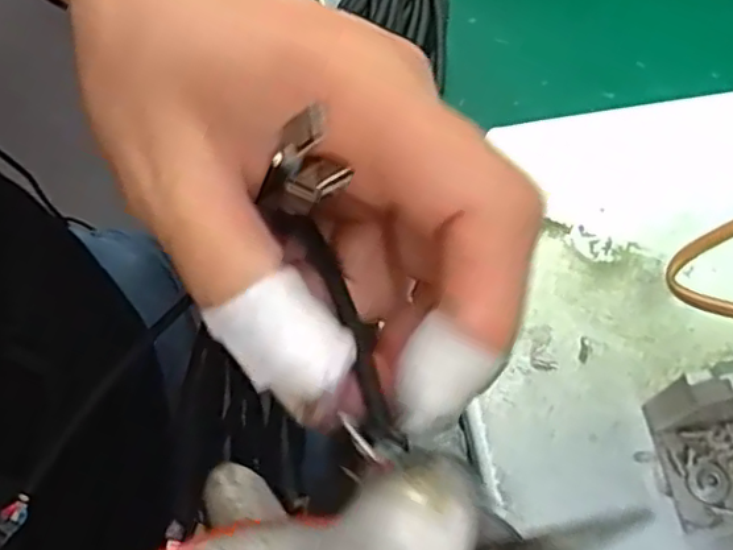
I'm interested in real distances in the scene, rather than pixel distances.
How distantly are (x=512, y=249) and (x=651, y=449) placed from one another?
0.147 m

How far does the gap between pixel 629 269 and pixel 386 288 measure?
13.1cm

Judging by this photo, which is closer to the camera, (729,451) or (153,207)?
(153,207)

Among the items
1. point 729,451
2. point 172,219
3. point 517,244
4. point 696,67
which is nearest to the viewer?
point 517,244

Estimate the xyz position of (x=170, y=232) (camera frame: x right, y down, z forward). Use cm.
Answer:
(-4.1, -0.9, 15.8)

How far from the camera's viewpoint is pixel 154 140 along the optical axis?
15.9 cm

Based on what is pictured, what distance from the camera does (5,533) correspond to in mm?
268

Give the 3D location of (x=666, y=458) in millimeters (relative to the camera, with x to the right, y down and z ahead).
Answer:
(94, 57, 250)

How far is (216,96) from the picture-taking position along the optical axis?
6.11 inches

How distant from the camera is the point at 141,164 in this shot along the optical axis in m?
0.161

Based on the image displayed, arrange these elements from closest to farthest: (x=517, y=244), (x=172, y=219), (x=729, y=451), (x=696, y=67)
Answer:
(x=517, y=244), (x=172, y=219), (x=729, y=451), (x=696, y=67)

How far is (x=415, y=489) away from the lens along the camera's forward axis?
14.3cm

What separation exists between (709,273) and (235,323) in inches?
7.69

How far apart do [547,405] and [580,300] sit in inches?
1.57

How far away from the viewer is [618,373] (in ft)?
0.861

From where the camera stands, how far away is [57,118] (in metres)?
0.554

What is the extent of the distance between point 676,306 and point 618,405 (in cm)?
4.3

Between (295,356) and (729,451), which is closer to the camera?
(295,356)

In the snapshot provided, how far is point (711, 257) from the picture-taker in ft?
0.921

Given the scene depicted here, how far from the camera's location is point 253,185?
0.163 metres

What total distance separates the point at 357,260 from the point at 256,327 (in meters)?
0.039

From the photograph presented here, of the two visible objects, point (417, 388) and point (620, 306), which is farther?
point (620, 306)

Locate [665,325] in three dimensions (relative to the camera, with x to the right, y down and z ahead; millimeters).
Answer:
(101, 17, 271)
